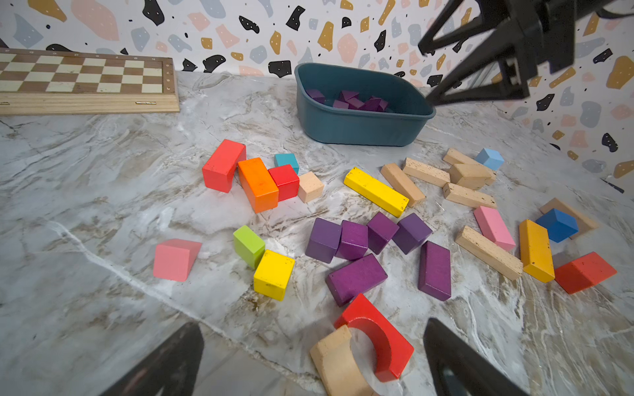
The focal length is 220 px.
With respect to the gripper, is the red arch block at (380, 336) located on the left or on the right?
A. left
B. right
B. right
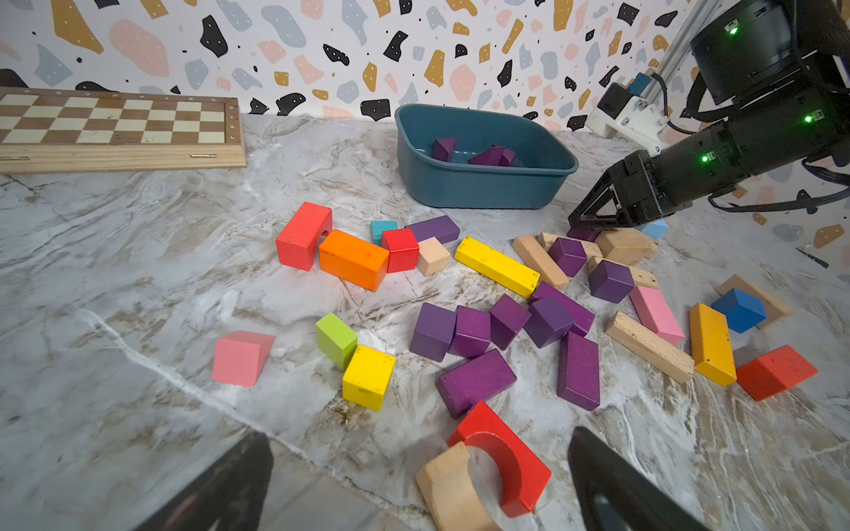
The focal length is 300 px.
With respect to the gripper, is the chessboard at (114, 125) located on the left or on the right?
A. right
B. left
B. left
